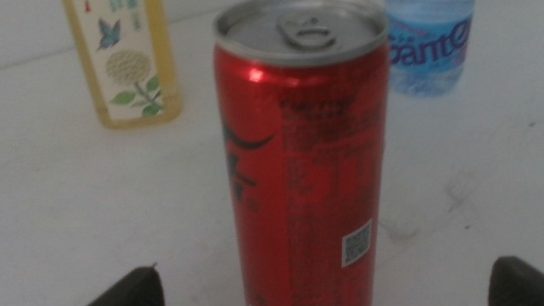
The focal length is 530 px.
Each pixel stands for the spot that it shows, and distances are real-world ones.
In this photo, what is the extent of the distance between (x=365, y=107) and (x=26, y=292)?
0.697 ft

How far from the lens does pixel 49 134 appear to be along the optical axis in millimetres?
399

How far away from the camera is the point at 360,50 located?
153mm

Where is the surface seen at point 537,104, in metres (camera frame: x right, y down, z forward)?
(0.197, -0.036, 0.384)

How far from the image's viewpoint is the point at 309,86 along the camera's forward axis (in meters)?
0.146

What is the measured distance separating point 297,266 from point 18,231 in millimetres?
202

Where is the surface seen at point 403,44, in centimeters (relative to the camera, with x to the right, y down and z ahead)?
(9.5, -7.9, 38.2)

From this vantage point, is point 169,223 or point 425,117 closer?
point 169,223

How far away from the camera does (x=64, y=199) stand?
0.338 meters

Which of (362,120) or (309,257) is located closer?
(362,120)

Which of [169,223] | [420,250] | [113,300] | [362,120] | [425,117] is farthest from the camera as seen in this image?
[425,117]

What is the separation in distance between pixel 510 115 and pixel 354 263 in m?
0.238

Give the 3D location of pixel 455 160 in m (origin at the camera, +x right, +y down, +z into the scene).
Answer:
(0.119, 0.005, 0.337)

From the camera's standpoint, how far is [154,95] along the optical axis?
0.377 m

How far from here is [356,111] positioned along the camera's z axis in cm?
15.4

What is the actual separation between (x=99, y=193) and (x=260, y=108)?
0.218m

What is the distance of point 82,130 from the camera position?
402mm

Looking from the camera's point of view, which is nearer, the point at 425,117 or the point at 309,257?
the point at 309,257

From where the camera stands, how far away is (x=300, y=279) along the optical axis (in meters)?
0.192

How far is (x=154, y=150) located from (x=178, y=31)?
0.642 feet

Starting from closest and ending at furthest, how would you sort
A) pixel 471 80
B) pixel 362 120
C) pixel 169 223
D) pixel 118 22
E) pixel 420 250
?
pixel 362 120 → pixel 420 250 → pixel 169 223 → pixel 118 22 → pixel 471 80

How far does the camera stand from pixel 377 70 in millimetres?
160

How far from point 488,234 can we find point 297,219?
0.520 ft
